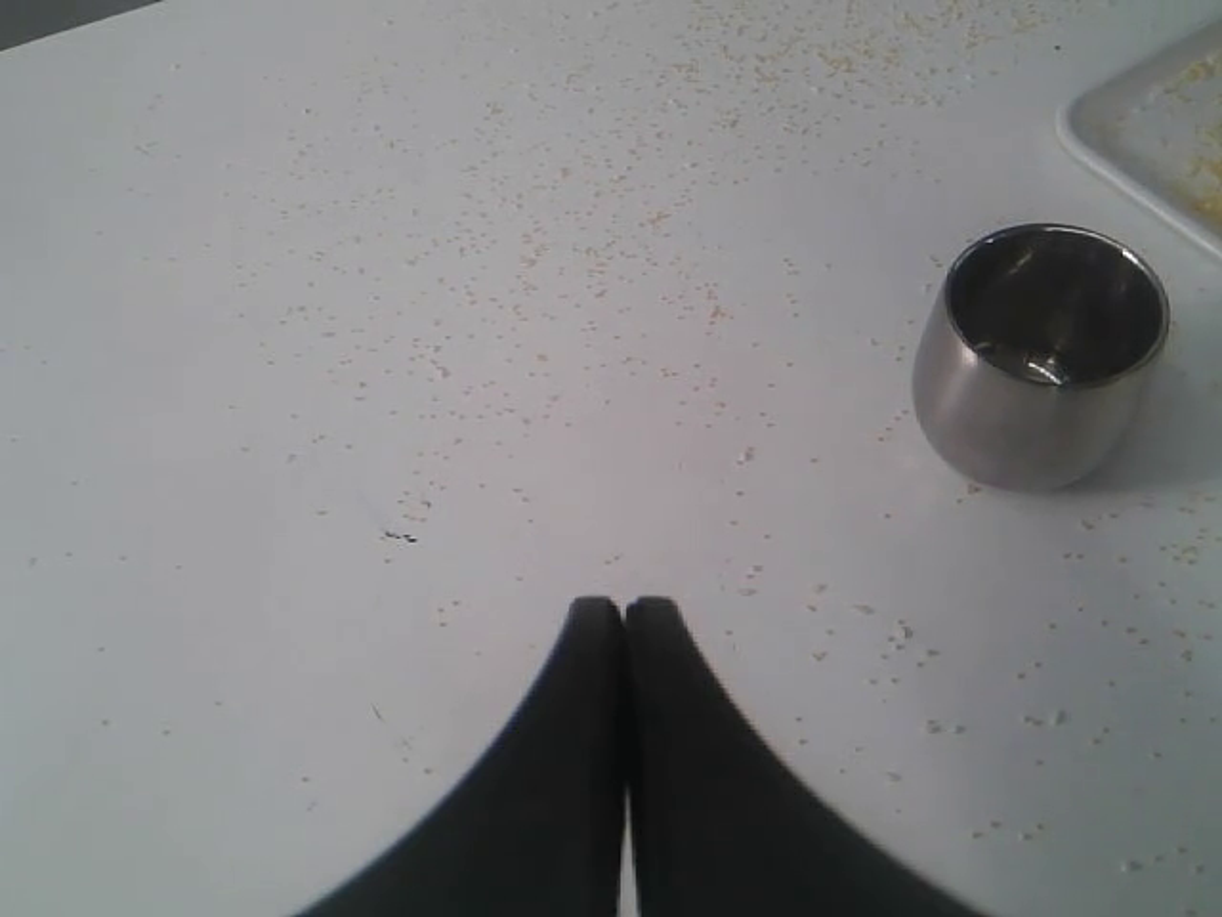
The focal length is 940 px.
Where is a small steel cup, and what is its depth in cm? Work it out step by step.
Position in the image: (1045, 333)
Edge pixels: (984, 481), (1088, 231)
Size in pixels = √((1088 − 984)² + (481 − 231)²) = 271 px
True size ≈ 9.0 cm
Distance = focal length × true size / size in pixels = 940 × 9.0 / 271 = 31.2 cm
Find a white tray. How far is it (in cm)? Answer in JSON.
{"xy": [1148, 128], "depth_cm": 42.8}
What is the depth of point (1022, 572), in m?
0.330
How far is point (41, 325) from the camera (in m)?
0.464
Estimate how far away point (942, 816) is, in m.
0.292
